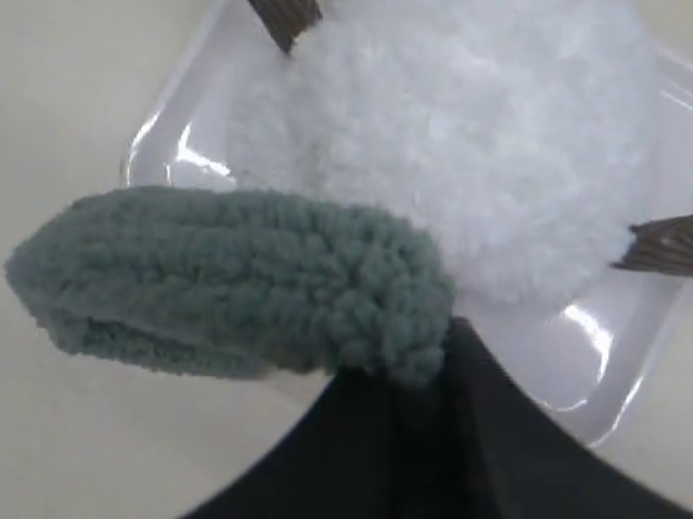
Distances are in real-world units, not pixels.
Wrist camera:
**Report the point-to-point distance between point (662,397) and point (82,268). Round it. Reply in plain English.**
From point (662,397) to point (82,268) it is 30 cm.

**Which of point (88,460) and point (82,268) is the camera farther from? Reply in plain English.**
Comparing point (82,268) and point (88,460), the more distant object is point (88,460).

**nearer the camera? point (324,412) or point (662,397)
Reply in plain English.**
Between point (324,412) and point (662,397), the one that comes first in depth is point (324,412).

**What's the depth to point (647,356)? Round it. Reply in plain English.**
From the viewpoint of this photo, point (647,356) is 34 cm away.

**From where this photo was taken, how far away is point (390,397)? Round it. Reply in plain English.**
From the viewpoint of this photo, point (390,397) is 9 cm away.

**Camera distance of point (666,73)? Round it. Reply in plain English.**
Measured from the camera, point (666,73) is 35 cm away.

